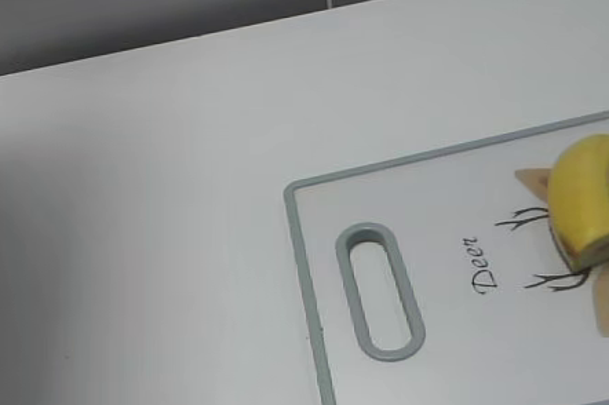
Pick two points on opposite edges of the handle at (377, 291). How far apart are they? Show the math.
Physical size ≈ 3.9 cm
Edges: (348, 301), (410, 282)
Size in pixels = √((410 − 348)² + (301 − 282)²) = 65 px
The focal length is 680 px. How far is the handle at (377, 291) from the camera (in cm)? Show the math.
Depth = focal length × physical size / size in pixels = 680 × 3.9 / 65 = 40.8 cm
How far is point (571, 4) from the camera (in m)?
0.563
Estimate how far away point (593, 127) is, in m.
0.464
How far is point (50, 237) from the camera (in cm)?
48.7
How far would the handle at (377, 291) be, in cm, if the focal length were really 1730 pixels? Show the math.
Depth = focal length × physical size / size in pixels = 1730 × 3.9 / 65 = 103.8 cm
